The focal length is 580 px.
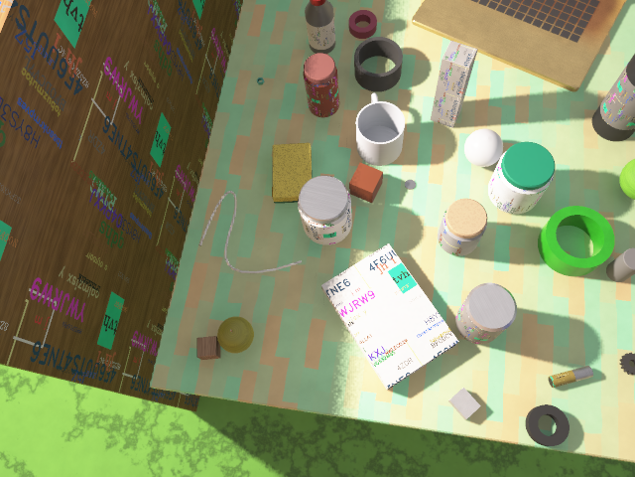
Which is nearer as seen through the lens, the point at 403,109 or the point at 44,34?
the point at 44,34

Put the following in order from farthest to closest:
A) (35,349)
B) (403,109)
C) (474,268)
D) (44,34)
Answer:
(403,109) → (474,268) → (35,349) → (44,34)

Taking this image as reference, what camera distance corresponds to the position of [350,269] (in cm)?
97.2

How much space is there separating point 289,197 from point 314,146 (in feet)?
0.406

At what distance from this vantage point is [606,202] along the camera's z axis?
1.012 metres

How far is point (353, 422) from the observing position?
164.8cm

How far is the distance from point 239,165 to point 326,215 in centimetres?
25.5

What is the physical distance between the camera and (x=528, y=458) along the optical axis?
5.187 feet

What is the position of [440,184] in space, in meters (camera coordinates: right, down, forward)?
(0.221, -0.098, 1.048)

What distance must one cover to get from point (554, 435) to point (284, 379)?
1.385 feet

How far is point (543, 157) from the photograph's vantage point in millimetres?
932

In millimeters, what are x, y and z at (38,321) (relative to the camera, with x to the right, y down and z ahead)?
(-412, 122, 857)

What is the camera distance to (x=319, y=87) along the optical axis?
1018 millimetres

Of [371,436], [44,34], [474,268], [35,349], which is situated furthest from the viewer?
[371,436]

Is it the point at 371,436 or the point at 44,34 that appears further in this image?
the point at 371,436

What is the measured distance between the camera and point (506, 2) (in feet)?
3.805

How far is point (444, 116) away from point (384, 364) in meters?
0.464

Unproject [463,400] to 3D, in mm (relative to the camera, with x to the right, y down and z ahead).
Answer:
(227, 251, 899)

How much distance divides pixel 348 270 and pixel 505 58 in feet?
1.725

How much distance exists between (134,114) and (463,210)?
24.64 inches

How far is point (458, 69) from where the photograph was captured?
3.047 feet

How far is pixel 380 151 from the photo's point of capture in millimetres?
1020
